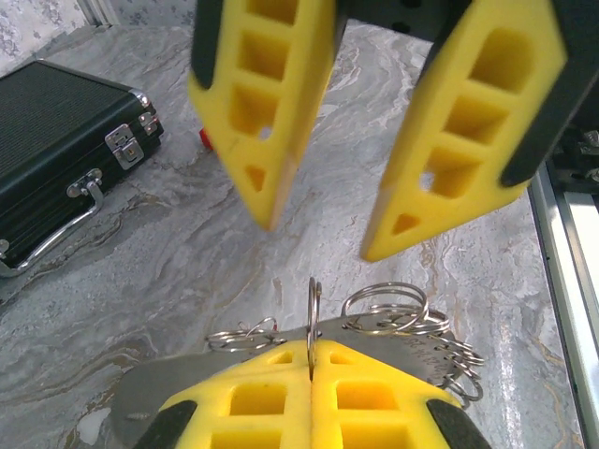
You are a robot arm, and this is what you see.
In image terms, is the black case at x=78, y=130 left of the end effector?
Yep.

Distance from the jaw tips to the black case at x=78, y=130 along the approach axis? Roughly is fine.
About 0.26m, forward only.

